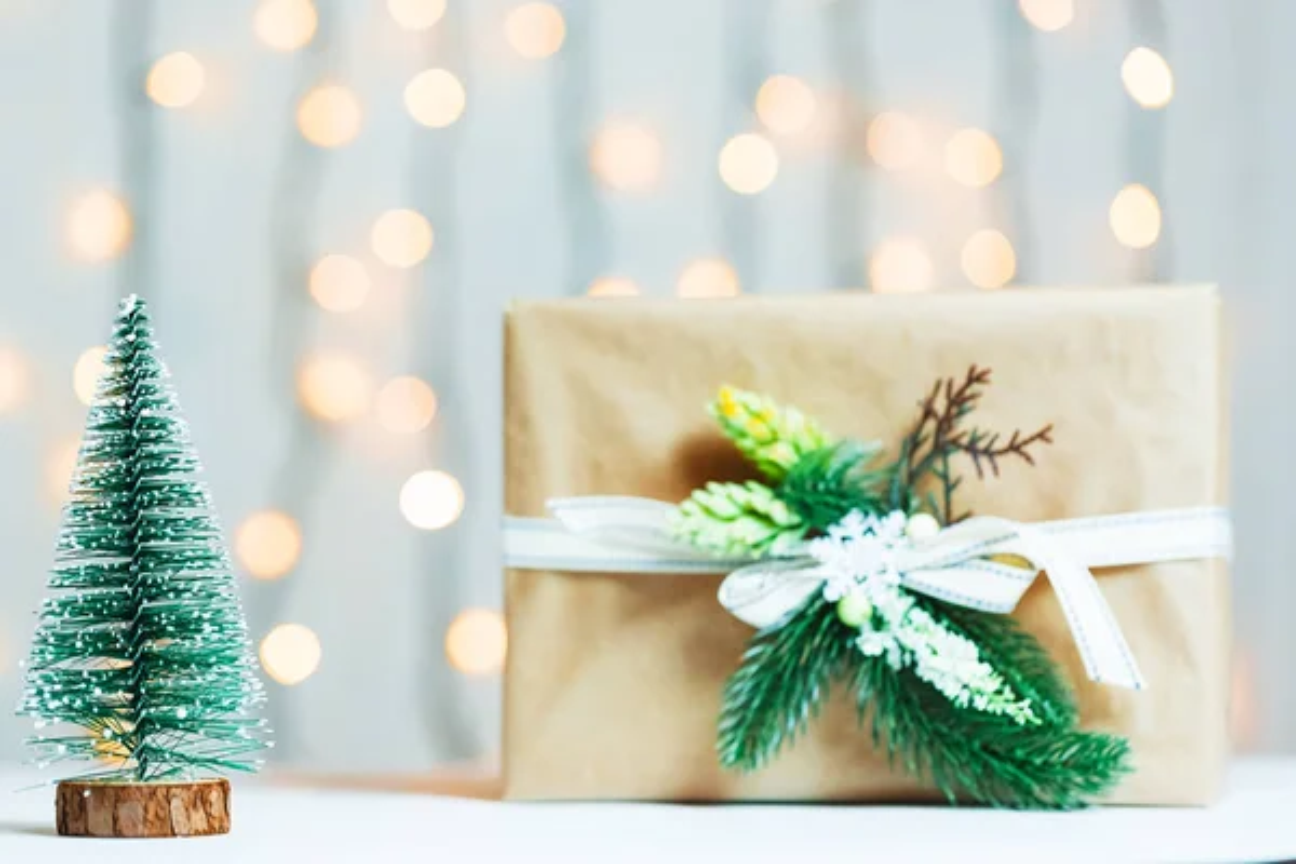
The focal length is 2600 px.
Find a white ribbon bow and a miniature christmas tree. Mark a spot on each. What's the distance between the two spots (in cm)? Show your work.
White ribbon bow: at (914, 562), depth ≈ 78.0 cm
Miniature christmas tree: at (141, 599), depth ≈ 73.3 cm
Gap in the image plane ≈ 22.3 cm
Depth gap = 78.0 − 73.3 = 4.7 cm
Distance = √(gap in the image plane² + depth gap²) = √(22.3² + 4.7²) = 22.8 cm
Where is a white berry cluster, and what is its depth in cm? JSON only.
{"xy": [901, 614], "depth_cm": 77.5}
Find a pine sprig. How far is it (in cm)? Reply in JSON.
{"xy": [983, 748], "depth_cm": 77.9}
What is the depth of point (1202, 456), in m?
0.795
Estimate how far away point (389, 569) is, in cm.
101.4
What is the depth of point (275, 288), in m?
1.012
